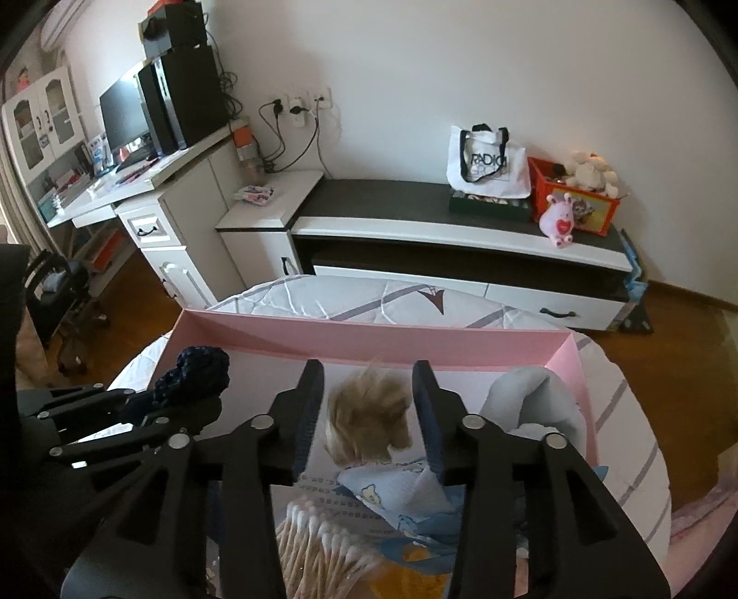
### What's the camera depth reading for the grey-blue cloth located at column 531, row 401? Give it in cm. Format: JSON
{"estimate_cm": 10.4}

### Is the box located at column 415, row 341 less than 40 cm out from the lens? Format: JSON
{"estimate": true}

### Checking: how far is the box located at column 415, row 341 from the grey-blue cloth located at column 531, row 401? Give it in cm. Format: JSON
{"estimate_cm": 8.1}

### What's the depth to the light blue printed cloth located at column 392, row 489? Give it in cm. Format: JSON
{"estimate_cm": 10.3}

### In the actual world, the light blue printed cloth located at column 392, row 489 is how far from the point at column 566, row 176? Give it in cm. Format: JSON
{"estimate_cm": 109.4}

